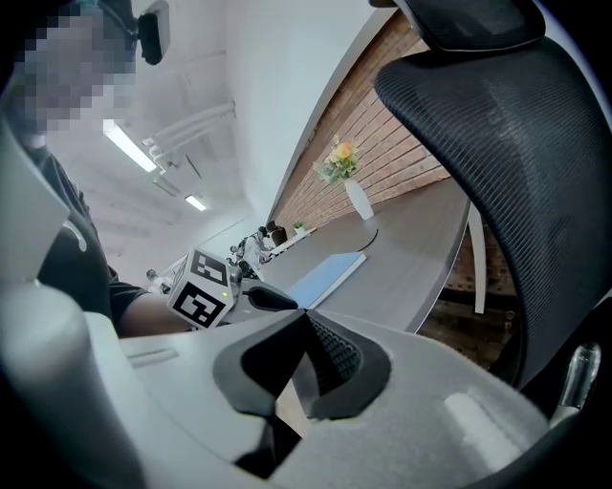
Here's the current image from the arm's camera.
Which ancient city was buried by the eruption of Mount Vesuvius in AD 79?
Pompeii
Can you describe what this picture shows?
A wide-angle view from a gripper shows a grey table with a blue-covered book and a vase of flowers, a black mesh chair, a brick wall and a person whose face is blurred out.
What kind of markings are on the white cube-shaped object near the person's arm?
It has black and white square marker patterns on its faces.
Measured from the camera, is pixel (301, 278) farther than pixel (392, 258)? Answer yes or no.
Yes.
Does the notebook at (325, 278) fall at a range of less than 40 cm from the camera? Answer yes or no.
Yes.
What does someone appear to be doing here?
Someone seems to be using hand-held grippers at a table, perhaps to handle the things on it.
